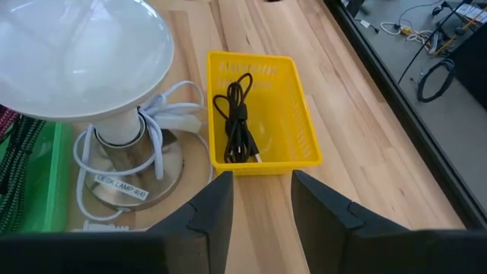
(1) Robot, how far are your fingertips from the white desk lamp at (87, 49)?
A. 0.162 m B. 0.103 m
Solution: B. 0.103 m
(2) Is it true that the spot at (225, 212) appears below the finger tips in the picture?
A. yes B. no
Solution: A. yes
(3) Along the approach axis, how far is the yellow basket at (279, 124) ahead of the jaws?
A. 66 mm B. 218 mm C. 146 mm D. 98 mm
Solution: B. 218 mm
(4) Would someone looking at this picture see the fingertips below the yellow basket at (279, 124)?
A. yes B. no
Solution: A. yes
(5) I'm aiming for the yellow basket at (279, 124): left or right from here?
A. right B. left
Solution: A. right
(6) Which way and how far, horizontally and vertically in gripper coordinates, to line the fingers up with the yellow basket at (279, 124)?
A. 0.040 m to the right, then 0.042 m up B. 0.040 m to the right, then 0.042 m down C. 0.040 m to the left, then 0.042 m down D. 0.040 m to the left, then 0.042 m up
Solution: B. 0.040 m to the right, then 0.042 m down
